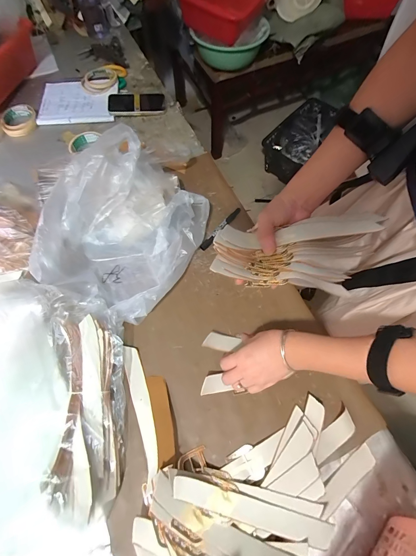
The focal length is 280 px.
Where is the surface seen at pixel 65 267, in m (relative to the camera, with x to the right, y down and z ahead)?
(-0.275, -0.021, 0.533)

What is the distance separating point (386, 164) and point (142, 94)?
712mm

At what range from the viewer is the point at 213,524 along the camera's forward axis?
1.273 ft

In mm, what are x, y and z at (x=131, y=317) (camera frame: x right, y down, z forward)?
(-139, 71, 503)

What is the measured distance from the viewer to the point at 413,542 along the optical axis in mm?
334

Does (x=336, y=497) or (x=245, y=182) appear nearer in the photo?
(x=336, y=497)

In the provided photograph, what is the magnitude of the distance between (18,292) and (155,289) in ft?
0.726

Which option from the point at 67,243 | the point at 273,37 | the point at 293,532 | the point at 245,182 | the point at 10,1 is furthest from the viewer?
the point at 245,182

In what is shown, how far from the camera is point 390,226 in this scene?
40.1 centimetres

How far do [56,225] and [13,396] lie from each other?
0.986ft

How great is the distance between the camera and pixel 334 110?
5.062 feet

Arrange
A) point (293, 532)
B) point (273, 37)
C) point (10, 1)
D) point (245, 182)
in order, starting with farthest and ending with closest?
point (245, 182), point (273, 37), point (10, 1), point (293, 532)

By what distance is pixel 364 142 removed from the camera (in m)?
0.355

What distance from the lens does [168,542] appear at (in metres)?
0.375

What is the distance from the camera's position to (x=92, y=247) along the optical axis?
56.5 centimetres

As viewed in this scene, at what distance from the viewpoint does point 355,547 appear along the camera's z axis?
39.9cm

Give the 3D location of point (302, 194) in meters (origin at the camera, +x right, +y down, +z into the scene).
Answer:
(0.141, -0.124, 0.410)

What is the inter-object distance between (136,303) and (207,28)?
4.321 ft

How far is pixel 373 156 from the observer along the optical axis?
0.357 m

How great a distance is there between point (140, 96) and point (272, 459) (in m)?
0.912

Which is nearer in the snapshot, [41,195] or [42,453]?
[42,453]

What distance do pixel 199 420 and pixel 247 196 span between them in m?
1.316

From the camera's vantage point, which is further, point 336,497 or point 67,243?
point 67,243
